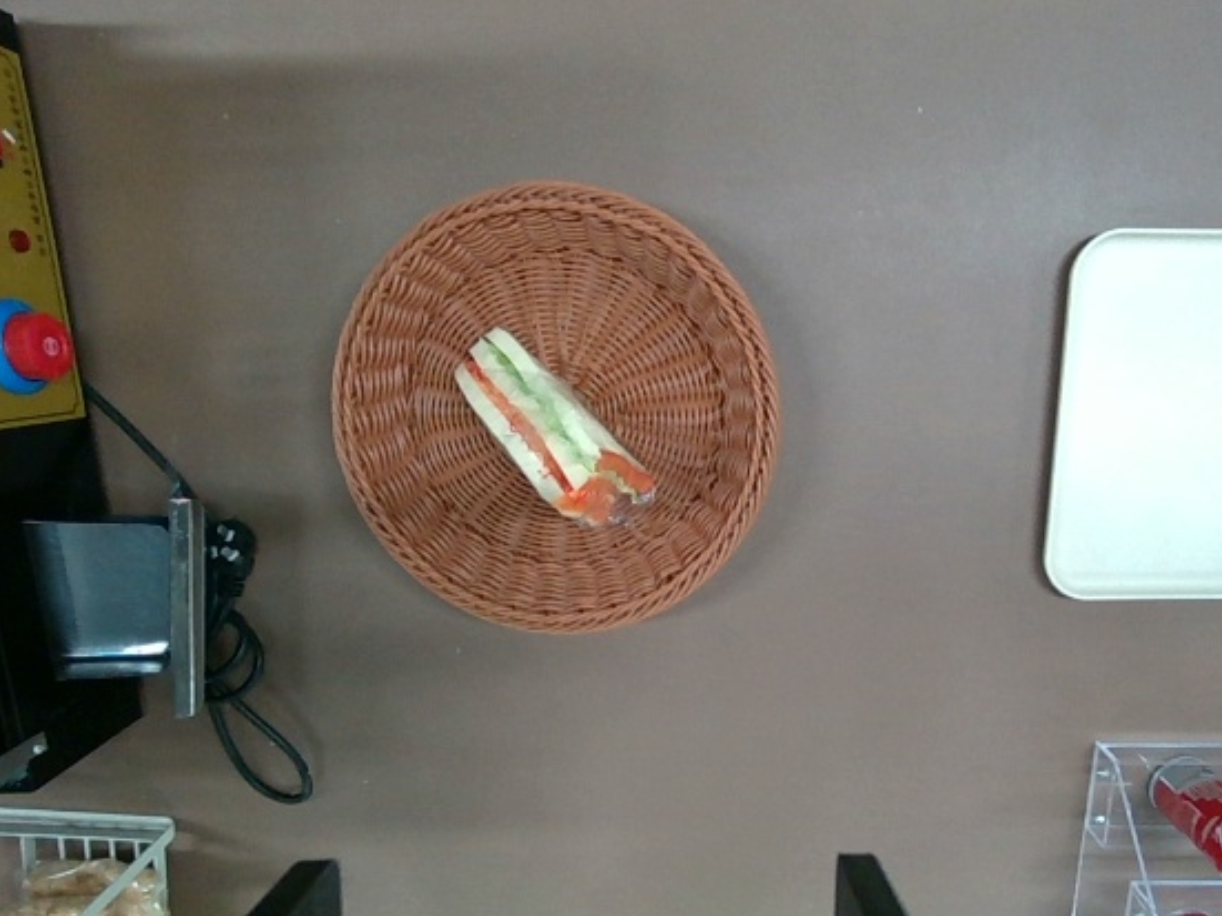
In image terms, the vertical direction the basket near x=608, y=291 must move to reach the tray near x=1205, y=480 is down.
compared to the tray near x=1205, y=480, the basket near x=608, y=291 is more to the left in this shot.
